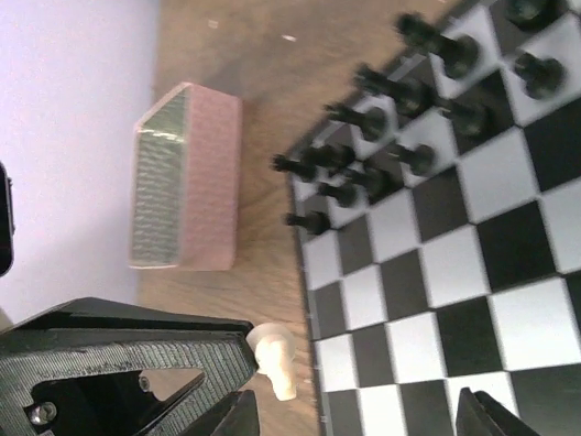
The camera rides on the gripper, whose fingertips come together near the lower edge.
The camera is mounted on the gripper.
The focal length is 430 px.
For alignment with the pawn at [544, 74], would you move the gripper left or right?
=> Right
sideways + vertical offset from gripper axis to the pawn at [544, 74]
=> Right 71 mm, then up 67 mm
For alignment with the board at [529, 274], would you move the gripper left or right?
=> Right
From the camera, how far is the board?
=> 171 mm
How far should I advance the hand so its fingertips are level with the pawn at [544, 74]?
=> 107 mm
